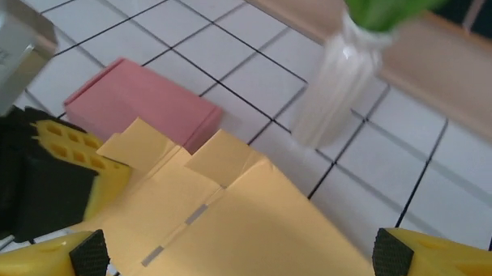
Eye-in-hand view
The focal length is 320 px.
1. Describe the vase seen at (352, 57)'s position with the gripper's fingertips as the reference point: three values x, y, z in inches, camera axes x right, y down, z forward.
(4.4, -4.1, 8.3)
